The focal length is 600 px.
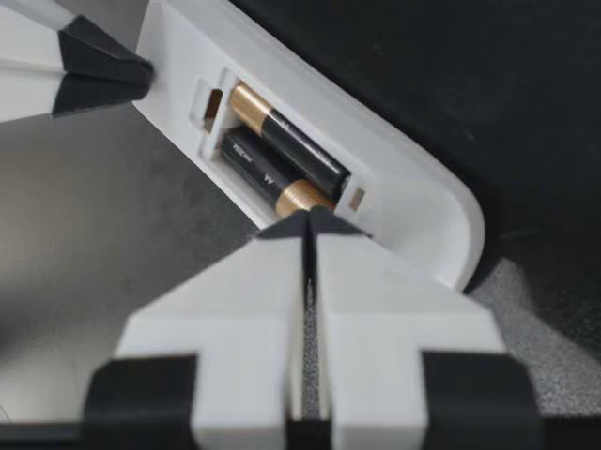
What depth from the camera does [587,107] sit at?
132mm

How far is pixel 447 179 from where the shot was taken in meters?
0.145

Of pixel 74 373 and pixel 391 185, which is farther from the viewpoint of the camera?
pixel 74 373

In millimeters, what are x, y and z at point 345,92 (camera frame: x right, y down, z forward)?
(14, -41, 172)

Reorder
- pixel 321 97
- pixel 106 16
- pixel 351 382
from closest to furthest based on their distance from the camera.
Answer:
pixel 351 382 → pixel 321 97 → pixel 106 16

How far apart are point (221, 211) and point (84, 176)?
0.104 metres

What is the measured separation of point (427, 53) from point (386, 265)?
0.090m

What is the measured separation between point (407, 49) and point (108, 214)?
0.582 ft

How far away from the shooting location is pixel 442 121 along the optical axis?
156 mm

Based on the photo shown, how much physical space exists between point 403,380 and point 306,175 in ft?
0.372

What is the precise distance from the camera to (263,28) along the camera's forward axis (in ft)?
0.641

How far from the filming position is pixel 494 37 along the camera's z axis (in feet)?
0.470

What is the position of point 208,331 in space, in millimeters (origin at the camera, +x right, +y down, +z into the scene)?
(-10, 11, 67)

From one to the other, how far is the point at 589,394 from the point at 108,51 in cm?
16.3

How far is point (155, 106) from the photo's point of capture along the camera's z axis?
202mm

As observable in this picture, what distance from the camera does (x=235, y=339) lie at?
0.216 ft

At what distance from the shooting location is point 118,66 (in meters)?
0.185

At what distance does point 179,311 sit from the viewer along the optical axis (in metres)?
0.071

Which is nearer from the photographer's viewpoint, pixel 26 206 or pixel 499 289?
pixel 499 289

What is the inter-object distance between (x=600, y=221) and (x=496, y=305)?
3.4cm

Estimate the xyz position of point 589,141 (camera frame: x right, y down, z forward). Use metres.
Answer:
(0.065, -0.021, 0.133)

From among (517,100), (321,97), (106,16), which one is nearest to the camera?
(517,100)

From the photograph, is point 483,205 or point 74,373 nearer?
point 483,205
